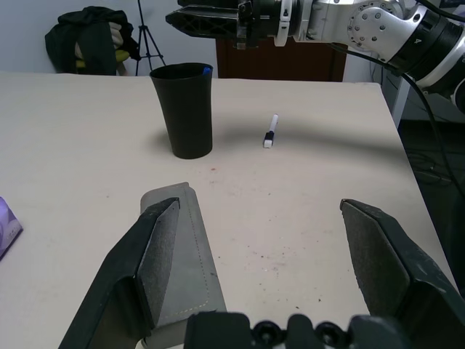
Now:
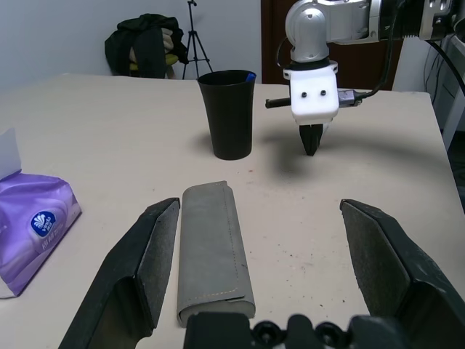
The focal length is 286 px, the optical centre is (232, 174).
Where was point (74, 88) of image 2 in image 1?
[9, 87]
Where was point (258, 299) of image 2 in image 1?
[232, 308]
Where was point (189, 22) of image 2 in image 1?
[138, 17]
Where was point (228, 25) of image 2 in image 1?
hidden
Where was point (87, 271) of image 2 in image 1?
[31, 299]
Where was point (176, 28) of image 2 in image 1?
[124, 22]
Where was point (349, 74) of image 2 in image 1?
[299, 69]
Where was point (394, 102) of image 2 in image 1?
[349, 93]
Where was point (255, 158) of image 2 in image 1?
[217, 156]
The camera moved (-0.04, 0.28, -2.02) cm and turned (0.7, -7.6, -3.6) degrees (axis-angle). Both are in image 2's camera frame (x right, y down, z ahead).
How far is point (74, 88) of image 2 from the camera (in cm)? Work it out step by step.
Match in image 1: (9, 87)
Lens distortion: small
Corrected for the turn = (9, 87) rotated by (-0.7, 7.6, 3.6) degrees = (70, 87)
Parallax in x = 70 − 74 = -4 px, too small to triangulate
Depth by eye ≈ 87.3 cm
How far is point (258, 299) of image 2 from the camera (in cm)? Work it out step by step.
Match in image 1: (232, 308)
Lens distortion: small
Corrected for the turn = (232, 308) rotated by (-0.7, 7.6, 3.6) degrees = (262, 314)
Parallax in y = 314 − 299 = 15 px
Pixels from centre = 314 − 174 = 140 px
Depth = (focal length × move down − pixels from centre × move ahead) ÷ parallax = (286 × 0.28 − 140 × (-2.02)) ÷ 15 = (80.08 − (-282.8)) ÷ 15 = 362.88 ÷ 15 = 24.2 cm
